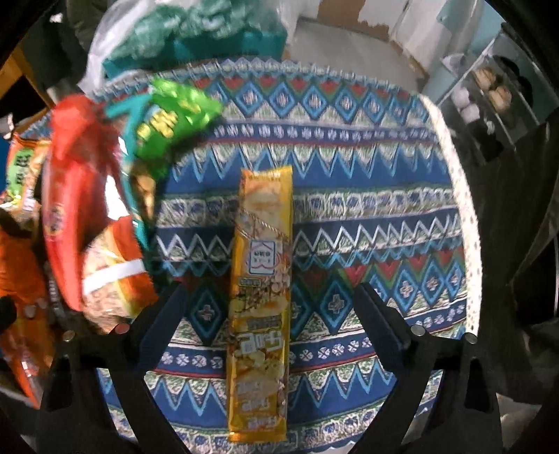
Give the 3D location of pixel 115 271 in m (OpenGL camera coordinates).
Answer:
(-0.102, -0.030, -0.113)

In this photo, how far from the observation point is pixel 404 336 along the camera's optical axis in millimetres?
62

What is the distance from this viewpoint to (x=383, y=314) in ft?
0.257

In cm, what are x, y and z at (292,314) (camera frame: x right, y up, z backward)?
(1.8, -7.1, -16.4)

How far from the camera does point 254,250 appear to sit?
143mm

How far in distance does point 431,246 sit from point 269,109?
217 millimetres

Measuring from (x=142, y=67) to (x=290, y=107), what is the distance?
300 millimetres

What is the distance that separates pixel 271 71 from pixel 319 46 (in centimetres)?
103.6

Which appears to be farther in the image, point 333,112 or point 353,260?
point 333,112

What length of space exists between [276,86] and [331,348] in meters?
0.263

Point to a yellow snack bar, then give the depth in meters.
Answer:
(262, 296), 0.133 meters

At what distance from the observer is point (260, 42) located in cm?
27.7

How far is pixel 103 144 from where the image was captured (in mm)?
117

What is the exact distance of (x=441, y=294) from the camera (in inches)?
6.27

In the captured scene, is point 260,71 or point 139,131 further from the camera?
point 260,71

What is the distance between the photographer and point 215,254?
172 mm

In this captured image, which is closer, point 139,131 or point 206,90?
point 139,131

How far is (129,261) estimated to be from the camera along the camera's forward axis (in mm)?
123
